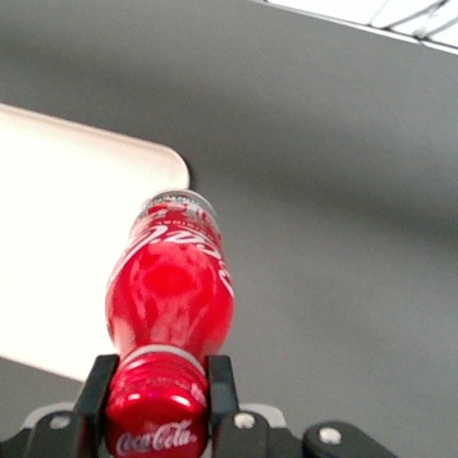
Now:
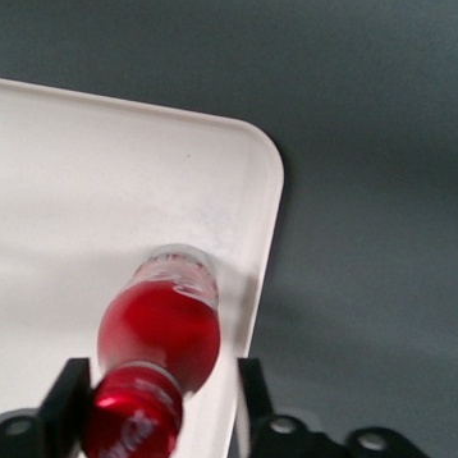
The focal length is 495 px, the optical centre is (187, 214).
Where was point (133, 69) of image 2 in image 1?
[108, 116]
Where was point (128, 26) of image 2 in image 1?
[107, 92]
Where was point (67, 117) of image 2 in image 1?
[67, 140]
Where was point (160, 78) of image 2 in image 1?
[123, 123]
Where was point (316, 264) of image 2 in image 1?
hidden
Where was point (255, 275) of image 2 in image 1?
hidden
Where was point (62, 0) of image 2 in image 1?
[70, 74]
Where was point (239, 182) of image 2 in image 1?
[163, 186]
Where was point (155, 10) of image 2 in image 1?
[123, 85]
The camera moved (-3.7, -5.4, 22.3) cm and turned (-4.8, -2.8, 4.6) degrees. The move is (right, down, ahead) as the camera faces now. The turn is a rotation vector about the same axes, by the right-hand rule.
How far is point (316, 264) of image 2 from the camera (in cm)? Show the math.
Match in image 1: hidden, so can't triangulate
Depth ~ 30.8 cm
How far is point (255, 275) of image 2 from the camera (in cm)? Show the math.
Match in image 1: hidden, so can't triangulate
Depth ~ 31.2 cm
